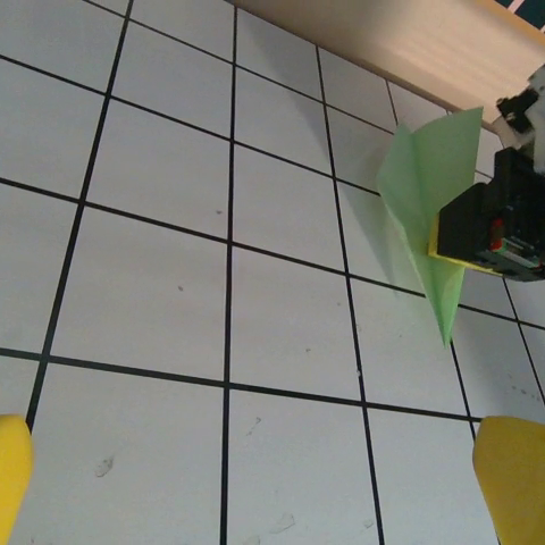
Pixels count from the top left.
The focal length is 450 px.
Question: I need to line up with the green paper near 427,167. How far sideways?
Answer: Right 16.4 cm

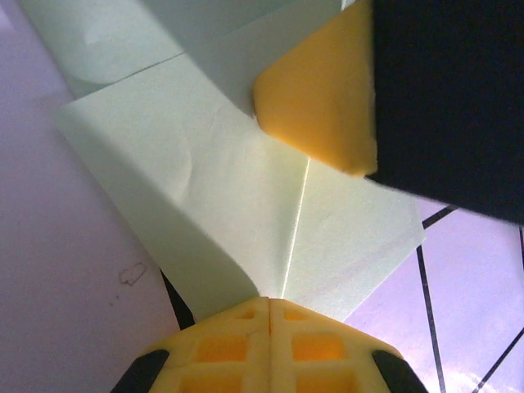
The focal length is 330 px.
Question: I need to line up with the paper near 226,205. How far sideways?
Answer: Left 1.1 cm

